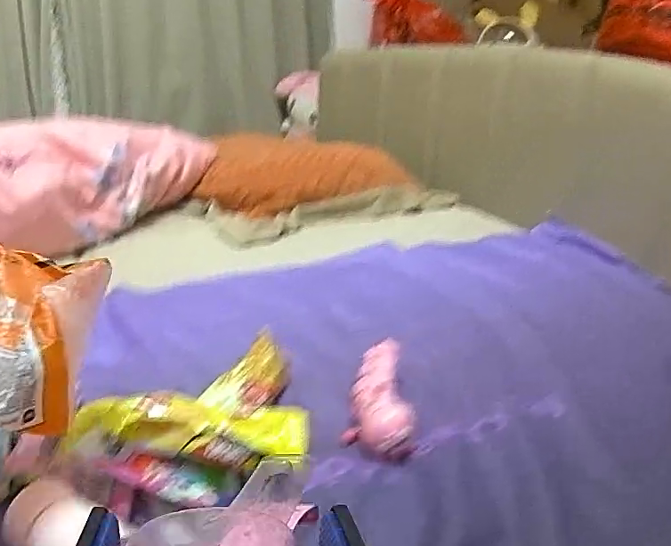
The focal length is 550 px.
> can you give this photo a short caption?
snack packets and a pink toy on a bed
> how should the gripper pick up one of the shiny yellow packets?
pinch it gently by an edge so the wrapper doesn't tear and the contents don't get crushed.
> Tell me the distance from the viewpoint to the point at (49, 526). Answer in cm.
21.9cm.
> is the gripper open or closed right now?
open, with its fingers apart
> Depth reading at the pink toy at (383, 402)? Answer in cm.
36.5cm.
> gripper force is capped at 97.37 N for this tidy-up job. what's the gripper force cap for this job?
97.37 N
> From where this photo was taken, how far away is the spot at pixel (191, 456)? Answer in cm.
29.4cm.
